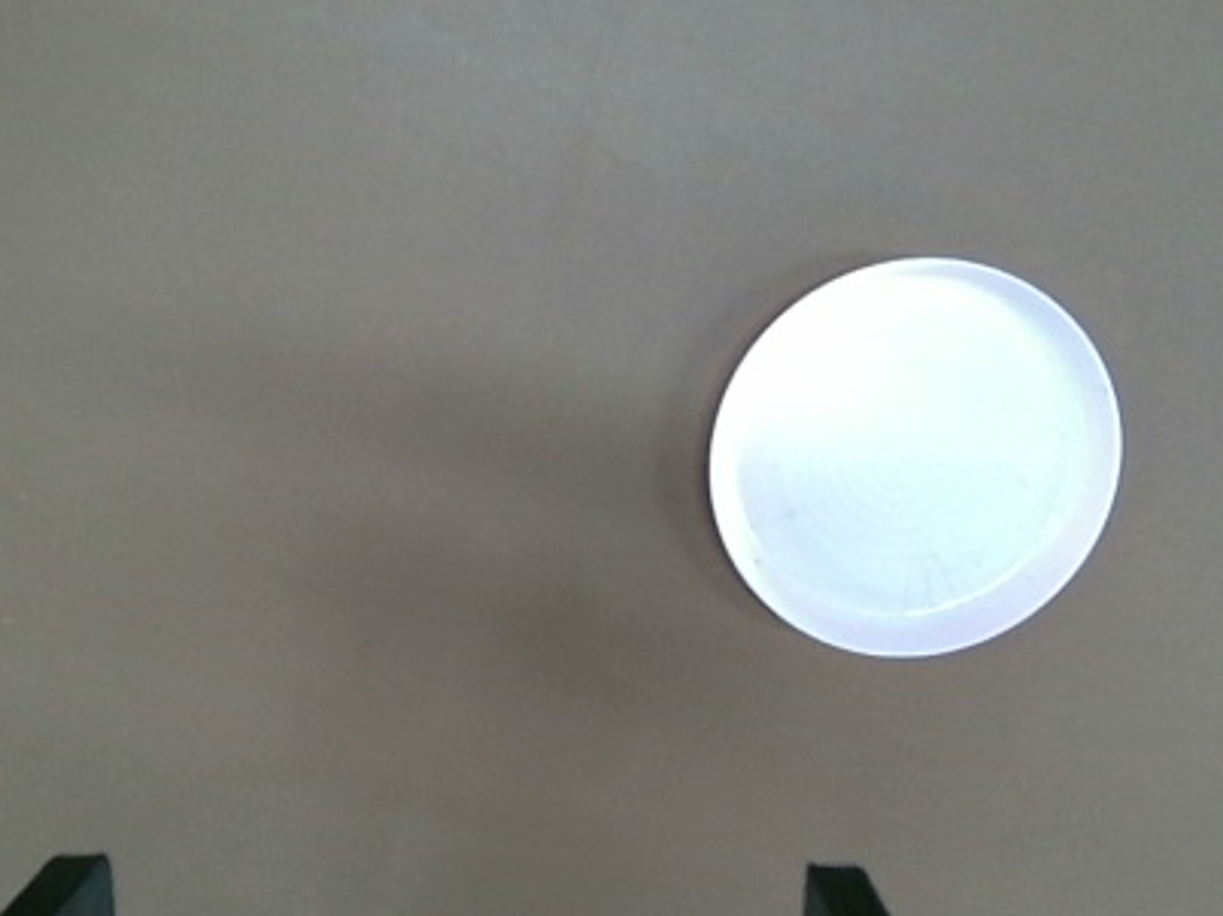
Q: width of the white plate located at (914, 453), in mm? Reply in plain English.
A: The white plate located at (914, 453): about 186 mm.
